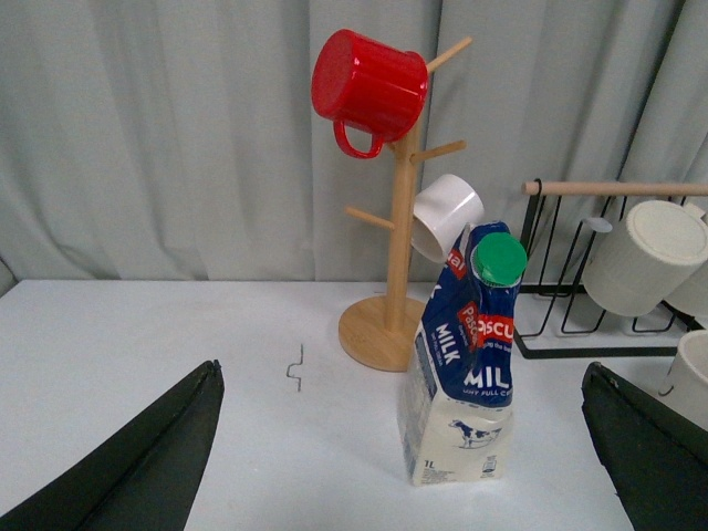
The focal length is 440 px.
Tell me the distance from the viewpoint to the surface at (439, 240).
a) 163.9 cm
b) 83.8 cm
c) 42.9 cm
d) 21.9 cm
c
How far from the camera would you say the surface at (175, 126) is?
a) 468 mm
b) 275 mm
a
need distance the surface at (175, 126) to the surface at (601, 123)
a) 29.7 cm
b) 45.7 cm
b
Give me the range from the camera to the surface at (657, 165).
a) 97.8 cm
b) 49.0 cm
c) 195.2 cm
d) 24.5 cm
b
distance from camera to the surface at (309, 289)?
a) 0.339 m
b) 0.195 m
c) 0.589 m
c
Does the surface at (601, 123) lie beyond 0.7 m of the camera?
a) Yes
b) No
b
